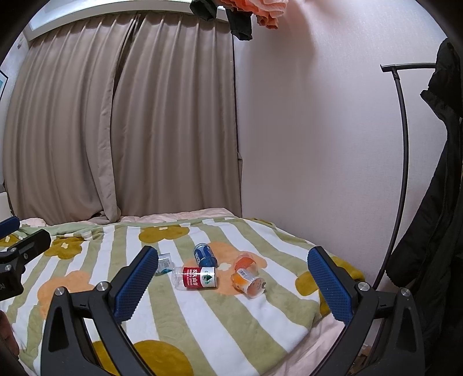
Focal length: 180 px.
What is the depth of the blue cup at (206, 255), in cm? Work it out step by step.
Actual size: about 6.4 cm
Edges: (195, 260), (213, 253)
Apparent size = sqrt((213 - 195)^2 + (260 - 253)^2) = 19 px
Distance = focal length * actual size / apparent size = 180 * 6.4 / 19 = 60.6 cm
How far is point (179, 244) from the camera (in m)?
0.670
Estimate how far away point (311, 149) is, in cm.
77.7
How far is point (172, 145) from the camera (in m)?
1.208
